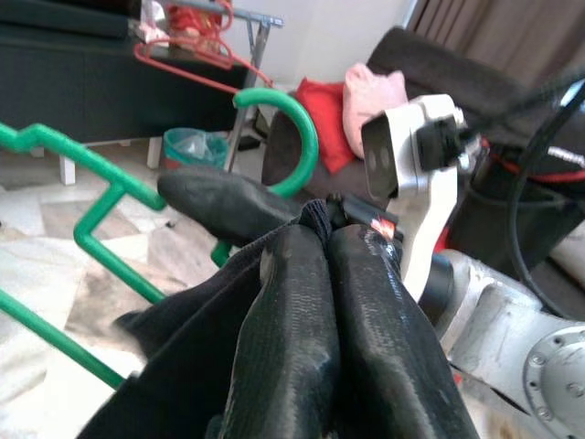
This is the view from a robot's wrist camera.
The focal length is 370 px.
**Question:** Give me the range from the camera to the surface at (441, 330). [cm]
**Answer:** around 20 cm

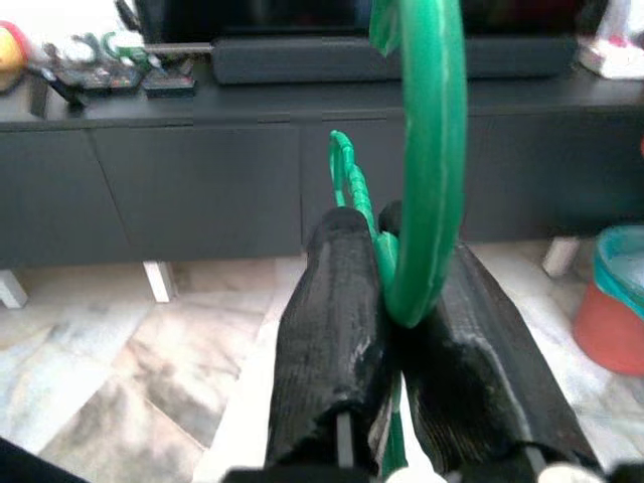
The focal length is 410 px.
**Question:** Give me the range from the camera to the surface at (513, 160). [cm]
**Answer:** around 84 cm

